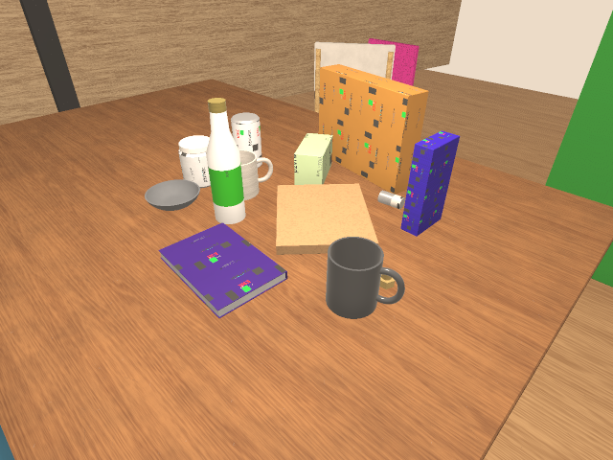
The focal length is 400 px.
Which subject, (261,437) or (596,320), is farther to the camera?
(596,320)

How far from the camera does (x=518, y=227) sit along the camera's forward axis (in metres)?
0.78

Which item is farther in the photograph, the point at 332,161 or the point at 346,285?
the point at 332,161

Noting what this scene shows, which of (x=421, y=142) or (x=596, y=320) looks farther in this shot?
(x=596, y=320)

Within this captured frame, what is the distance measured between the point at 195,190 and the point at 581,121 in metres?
1.61

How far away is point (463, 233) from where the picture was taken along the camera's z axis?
76.4cm

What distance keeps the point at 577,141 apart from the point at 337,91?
1.31 m

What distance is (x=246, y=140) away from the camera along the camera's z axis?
0.93 m

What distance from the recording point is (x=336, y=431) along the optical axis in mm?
447

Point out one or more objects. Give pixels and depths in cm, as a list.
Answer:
- box [312, 159]: 87.1 cm
- book [222, 268]: 64.9 cm
- bottle [224, 167]: 71.6 cm
- jar [194, 159]: 85.8 cm

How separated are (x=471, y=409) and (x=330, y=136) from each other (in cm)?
66.3

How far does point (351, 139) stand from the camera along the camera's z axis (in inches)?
36.95

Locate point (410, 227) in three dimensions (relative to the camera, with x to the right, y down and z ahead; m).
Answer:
(0.195, -0.004, 0.755)

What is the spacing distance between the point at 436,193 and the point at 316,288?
28.9 cm

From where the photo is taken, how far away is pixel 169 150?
1.07 m

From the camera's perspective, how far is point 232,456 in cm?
42.5

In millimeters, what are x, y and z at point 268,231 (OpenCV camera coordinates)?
(-72, 3, 766)

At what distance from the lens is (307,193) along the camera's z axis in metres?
0.85
